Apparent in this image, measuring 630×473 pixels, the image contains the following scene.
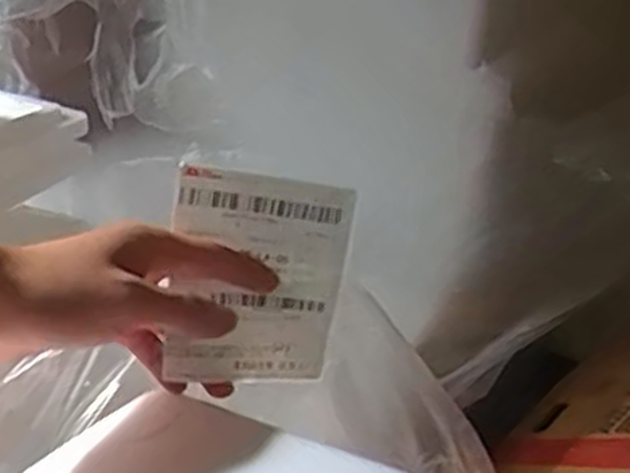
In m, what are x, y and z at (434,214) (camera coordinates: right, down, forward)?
(0.094, -0.017, 0.693)

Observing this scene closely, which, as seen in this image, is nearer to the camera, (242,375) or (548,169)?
(242,375)

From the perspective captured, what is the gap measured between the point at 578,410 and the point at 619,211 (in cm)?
18.3

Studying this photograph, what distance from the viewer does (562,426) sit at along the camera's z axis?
785 millimetres

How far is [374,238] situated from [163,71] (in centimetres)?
26.5

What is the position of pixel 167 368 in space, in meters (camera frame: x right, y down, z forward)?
(-0.077, 0.069, 0.458)

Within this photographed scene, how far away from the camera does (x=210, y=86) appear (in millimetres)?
814

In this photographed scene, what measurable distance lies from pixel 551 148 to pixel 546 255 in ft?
0.328

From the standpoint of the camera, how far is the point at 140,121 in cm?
83.6

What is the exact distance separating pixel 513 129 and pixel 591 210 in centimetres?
9.4

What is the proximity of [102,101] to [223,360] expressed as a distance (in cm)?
44.1

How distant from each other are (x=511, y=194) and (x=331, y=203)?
0.317 meters

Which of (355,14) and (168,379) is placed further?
(355,14)

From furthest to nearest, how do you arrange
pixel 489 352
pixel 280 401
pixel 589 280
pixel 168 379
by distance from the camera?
pixel 589 280, pixel 489 352, pixel 280 401, pixel 168 379

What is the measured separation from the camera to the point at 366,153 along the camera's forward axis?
0.731 meters

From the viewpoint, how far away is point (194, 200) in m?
0.455

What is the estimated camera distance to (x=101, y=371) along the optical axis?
1.587ft

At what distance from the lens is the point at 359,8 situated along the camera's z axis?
0.743 metres

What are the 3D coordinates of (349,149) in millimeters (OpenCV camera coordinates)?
(30, -73, 743)

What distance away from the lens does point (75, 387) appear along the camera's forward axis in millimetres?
486

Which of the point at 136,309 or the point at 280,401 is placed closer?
the point at 136,309

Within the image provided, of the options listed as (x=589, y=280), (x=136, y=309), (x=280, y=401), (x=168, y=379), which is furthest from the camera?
(x=589, y=280)

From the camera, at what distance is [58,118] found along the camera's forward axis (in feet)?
2.563
